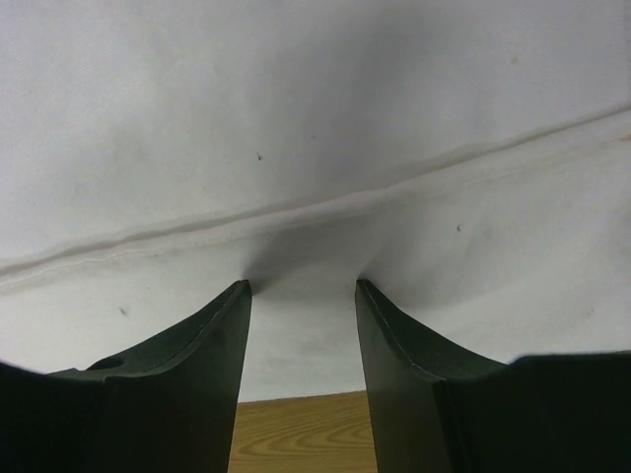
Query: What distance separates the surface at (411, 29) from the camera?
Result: 98 mm.
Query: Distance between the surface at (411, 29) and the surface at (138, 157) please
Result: 92 mm.
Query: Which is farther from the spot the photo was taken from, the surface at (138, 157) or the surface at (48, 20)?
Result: The surface at (138, 157).
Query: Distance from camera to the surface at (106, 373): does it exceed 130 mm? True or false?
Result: False.
